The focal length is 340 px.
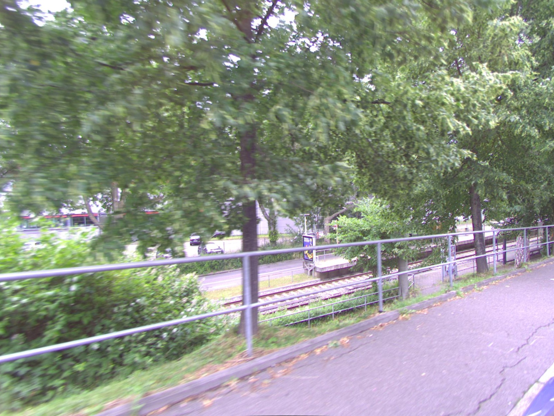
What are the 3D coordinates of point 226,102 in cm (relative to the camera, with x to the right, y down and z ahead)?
(-36, -73, 249)

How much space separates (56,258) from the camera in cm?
538

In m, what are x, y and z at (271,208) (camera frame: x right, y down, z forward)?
(-0.04, 0.00, 3.00)

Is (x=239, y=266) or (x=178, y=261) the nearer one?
(x=178, y=261)

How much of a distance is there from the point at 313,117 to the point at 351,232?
15145mm

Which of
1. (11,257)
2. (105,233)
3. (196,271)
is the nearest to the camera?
(105,233)

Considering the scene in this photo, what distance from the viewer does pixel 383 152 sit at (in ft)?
15.7

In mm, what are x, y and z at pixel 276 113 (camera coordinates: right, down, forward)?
(-3, -680, 2573)

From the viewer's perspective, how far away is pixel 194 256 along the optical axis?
117 ft

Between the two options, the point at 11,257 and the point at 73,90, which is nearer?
the point at 73,90

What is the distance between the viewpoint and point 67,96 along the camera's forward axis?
2.68 meters

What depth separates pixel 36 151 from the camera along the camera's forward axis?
9.00 ft

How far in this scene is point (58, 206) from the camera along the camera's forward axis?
275cm

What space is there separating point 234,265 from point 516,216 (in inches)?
933

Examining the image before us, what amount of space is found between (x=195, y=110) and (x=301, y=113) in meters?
1.68

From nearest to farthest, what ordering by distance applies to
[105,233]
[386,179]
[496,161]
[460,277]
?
[105,233] → [386,179] → [496,161] → [460,277]

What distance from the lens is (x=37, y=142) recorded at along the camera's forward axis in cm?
273

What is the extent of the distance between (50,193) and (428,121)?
12.3 feet

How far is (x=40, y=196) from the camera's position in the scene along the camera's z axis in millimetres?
2584

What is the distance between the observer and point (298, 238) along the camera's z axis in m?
41.2

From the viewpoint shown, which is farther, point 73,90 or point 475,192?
point 475,192

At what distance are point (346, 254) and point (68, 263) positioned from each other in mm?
16508

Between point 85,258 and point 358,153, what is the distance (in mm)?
5128
